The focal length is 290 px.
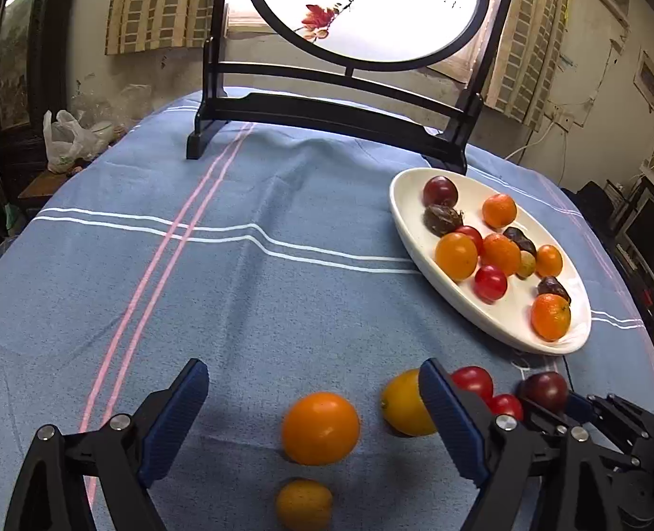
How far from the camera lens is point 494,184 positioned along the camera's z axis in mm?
463

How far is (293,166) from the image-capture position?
0.301 meters

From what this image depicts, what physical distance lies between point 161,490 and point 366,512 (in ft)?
0.335

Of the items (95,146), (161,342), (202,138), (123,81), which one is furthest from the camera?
(123,81)

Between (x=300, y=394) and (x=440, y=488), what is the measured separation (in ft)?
0.328

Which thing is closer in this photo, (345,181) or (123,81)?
(345,181)

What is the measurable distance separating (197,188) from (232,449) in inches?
8.92

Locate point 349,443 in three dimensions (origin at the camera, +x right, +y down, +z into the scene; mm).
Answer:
(11, 80, 114)

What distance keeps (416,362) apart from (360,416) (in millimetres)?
53

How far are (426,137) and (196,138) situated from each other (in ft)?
0.990

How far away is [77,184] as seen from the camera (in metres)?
0.216

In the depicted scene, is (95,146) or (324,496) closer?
(324,496)

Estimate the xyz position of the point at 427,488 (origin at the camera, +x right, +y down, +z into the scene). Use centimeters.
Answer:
(5.7, 12.0, 11.8)

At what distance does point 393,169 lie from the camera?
1.254 ft

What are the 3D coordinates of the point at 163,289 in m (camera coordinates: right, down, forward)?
(-0.107, 0.014, 0.170)

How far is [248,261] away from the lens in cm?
20.0

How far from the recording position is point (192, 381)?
93 mm

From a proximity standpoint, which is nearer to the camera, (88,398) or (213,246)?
(88,398)

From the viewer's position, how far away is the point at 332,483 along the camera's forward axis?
11.5 centimetres

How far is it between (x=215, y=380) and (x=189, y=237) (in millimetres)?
117

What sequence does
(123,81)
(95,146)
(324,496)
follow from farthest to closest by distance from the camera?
(123,81)
(95,146)
(324,496)

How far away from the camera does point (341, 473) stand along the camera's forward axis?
120 mm

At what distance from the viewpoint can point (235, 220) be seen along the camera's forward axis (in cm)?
22.6
